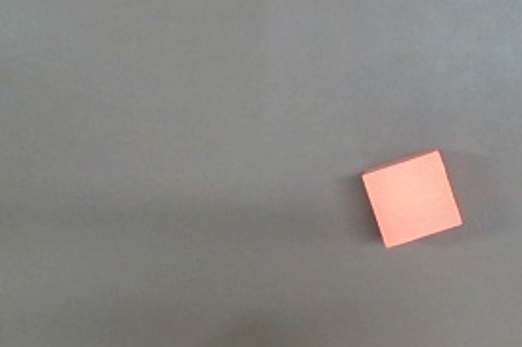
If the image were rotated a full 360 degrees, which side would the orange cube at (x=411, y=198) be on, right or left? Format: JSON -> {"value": "right"}
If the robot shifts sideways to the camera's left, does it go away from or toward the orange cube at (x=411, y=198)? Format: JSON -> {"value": "away from"}
